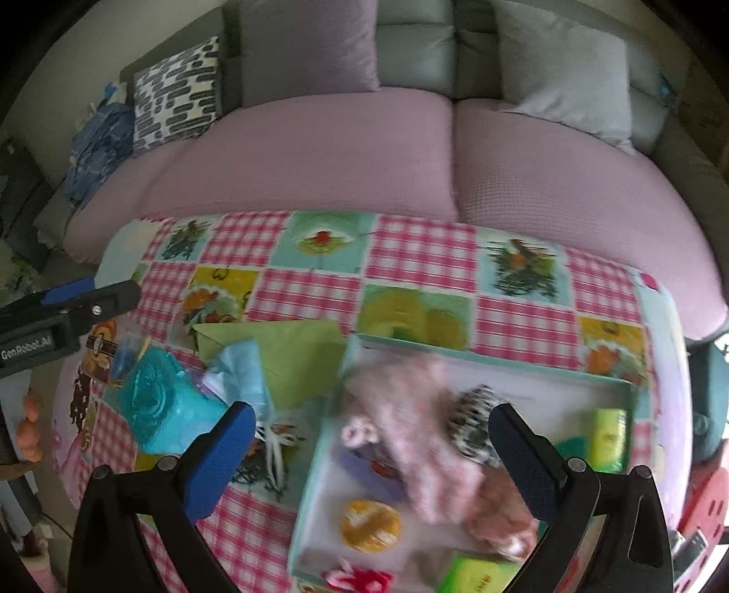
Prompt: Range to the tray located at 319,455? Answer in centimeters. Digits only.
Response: 20.4

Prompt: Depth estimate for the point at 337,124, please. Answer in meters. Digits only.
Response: 0.456

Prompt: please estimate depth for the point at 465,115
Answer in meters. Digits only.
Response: 0.510

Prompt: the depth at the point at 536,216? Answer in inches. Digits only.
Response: 13.0

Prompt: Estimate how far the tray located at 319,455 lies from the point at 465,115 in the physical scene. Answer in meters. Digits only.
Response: 0.728

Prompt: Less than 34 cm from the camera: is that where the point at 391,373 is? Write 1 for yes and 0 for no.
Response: 1

